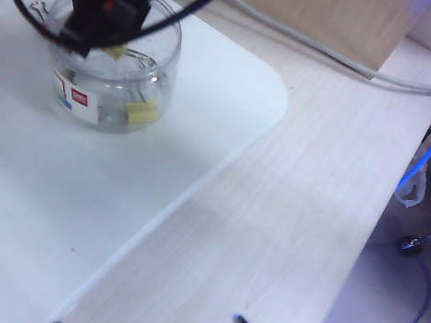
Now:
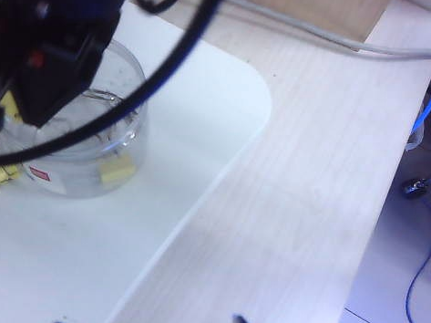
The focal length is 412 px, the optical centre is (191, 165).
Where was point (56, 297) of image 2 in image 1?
[67, 231]
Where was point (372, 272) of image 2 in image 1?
[360, 322]
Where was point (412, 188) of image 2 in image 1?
[408, 245]
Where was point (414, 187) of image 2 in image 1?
[410, 244]
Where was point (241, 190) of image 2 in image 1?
[247, 180]
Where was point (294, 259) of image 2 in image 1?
[291, 250]
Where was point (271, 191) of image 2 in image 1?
[276, 185]
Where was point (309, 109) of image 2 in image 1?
[320, 121]
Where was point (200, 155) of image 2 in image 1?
[216, 133]
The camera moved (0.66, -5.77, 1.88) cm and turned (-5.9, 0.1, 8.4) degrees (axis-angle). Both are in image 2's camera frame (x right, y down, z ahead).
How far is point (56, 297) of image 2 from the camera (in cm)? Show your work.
Match in image 1: (67, 231)
Lens distortion: small
Without the rotation = (67, 231) rotated by (5.9, -0.1, -8.4) degrees = (76, 205)
Disparity in y = 205 − 297 = -92 px
Pixels from centre = 205 − 165 = 40 px
Depth = (focal length × move down − pixels from centre × move ahead) ÷ disparity = (412 × (-5.77) − 40 × 1.88) ÷ (-92) = (-2377.24 − 75.2) ÷ (-92) = -2452.44 ÷ (-92) = 26.7 cm
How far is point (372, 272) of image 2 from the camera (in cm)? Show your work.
Match in image 1: (360, 322)
Lens distortion: small
Without the rotation = (360, 322) rotated by (5.9, -0.1, -8.4) degrees = (372, 250)
Disparity in y = 250 − 272 = -22 px
Pixels from centre = 250 − 165 = 85 px
Depth = (focal length × move down − pixels from centre × move ahead) ÷ disparity = (412 × (-5.77) − 85 × 1.88) ÷ (-22) = (-2377.24 − 159.8) ÷ (-22) = -2537.04 ÷ (-22) = 115.3 cm
